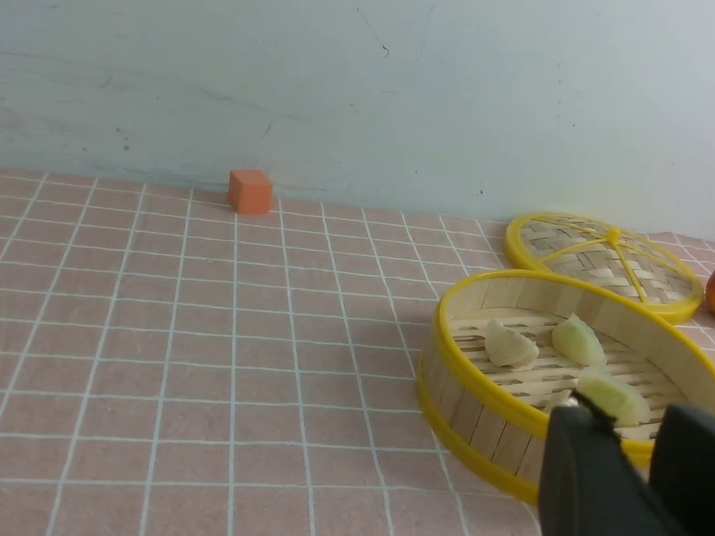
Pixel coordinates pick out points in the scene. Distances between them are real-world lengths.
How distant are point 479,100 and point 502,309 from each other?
0.26 meters

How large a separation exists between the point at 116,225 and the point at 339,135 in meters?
0.25

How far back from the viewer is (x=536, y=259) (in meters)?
0.74

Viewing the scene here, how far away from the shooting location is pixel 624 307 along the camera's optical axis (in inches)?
23.61

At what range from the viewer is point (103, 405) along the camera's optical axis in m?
0.47

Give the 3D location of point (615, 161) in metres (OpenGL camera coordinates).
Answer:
(0.305, 0.125, -0.843)

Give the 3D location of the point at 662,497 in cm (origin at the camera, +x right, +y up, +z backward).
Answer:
(4.6, -3.5, -10.7)

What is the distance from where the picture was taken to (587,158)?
83.2 centimetres

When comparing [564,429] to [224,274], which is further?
[224,274]

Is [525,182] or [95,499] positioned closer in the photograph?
[95,499]

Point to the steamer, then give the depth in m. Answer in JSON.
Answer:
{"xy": [474, 412], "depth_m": 0.467}

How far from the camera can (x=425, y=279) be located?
0.71 meters

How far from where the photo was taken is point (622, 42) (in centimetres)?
76.0

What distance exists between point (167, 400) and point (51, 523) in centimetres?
11.5

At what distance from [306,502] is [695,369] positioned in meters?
0.32

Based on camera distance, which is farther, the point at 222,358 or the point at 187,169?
the point at 187,169

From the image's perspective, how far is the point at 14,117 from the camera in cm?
68.7

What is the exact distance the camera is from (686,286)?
2.490 ft
